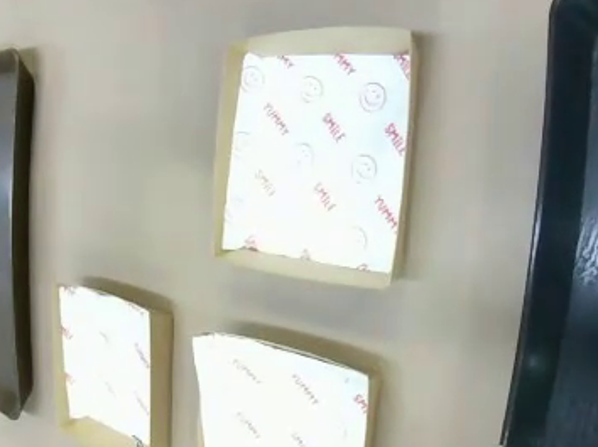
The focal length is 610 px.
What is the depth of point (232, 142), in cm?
40.9
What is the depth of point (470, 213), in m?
0.329
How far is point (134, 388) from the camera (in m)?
0.501
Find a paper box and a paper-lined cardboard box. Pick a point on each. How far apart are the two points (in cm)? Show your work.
Paper box: pixel (315, 129), depth ≈ 37.7 cm
Paper-lined cardboard box: pixel (286, 436), depth ≈ 42.3 cm
Offset in the image plane ≈ 20.4 cm
Depth offset = 42.3 - 37.7 = 4.6 cm
Distance = √(offset in the image plane² + depth offset²) = √(20.4² + 4.6²) = 20.9 cm
